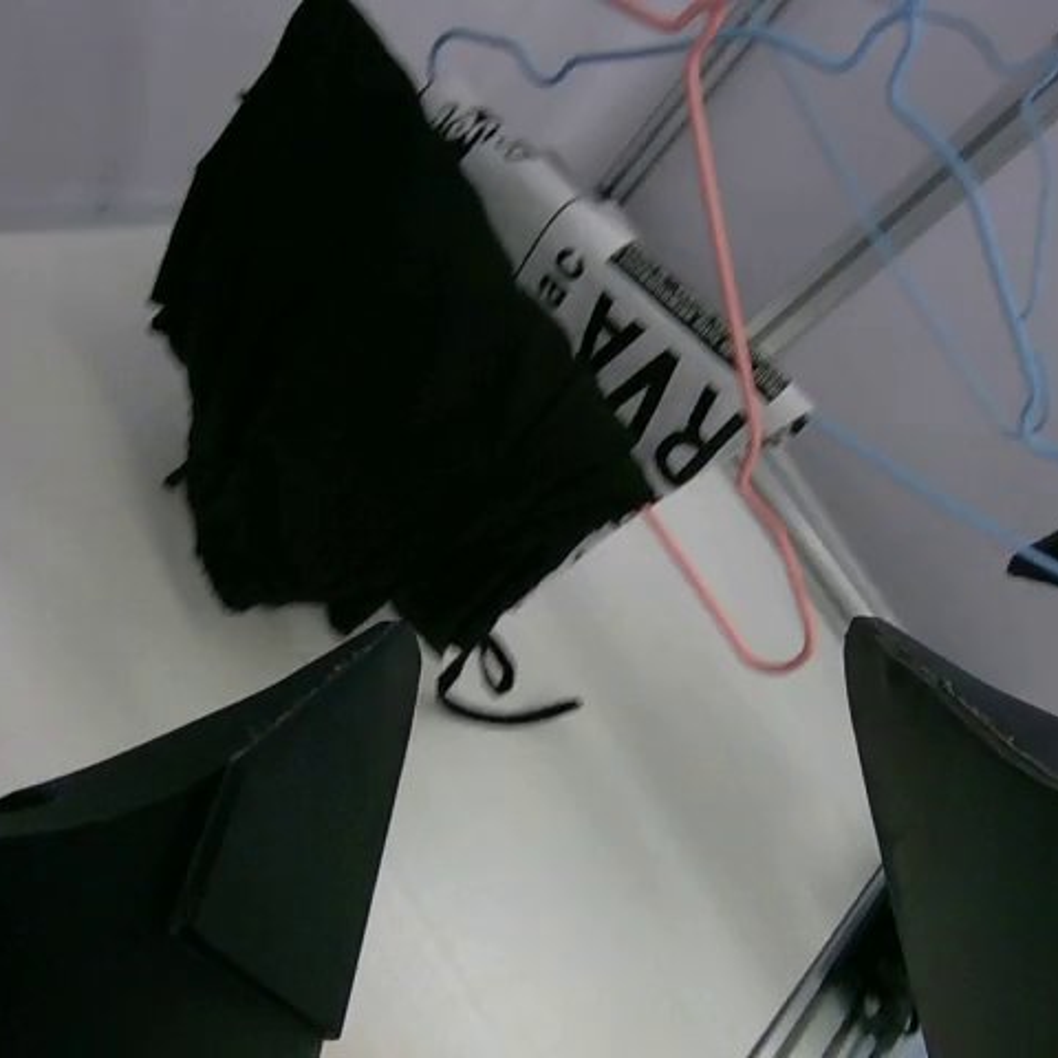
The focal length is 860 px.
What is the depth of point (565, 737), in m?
0.61
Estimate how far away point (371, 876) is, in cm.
12.4
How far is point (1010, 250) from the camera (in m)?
0.78
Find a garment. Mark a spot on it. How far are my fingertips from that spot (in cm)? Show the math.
Where the fingertips would meet: at (627, 641), depth ≈ 14.9 cm
Garment: at (406, 446), depth ≈ 36.1 cm
Ahead = object depth − fingertip depth = 36.1 − 14.9 = 21.2 cm
Right of the fingertips ≈ -9.1 cm
Down from the fingertips ≈ -5.5 cm
Total distance = √(ahead² + right² + down²) = √(21.2² + (-9.1)² + (-5.5)²) = 23.7 cm
